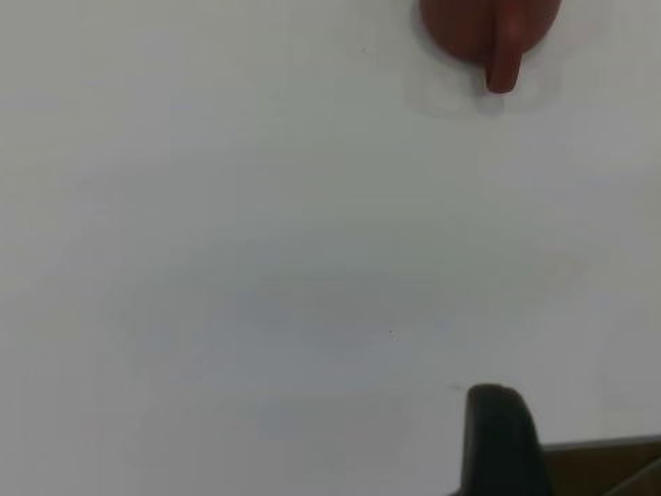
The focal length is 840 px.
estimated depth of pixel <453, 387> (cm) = 47.5
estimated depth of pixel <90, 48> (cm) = 57.7
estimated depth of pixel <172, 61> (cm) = 57.1
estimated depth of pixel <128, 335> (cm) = 49.5
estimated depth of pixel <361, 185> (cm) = 52.9
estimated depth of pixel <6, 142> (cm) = 55.0
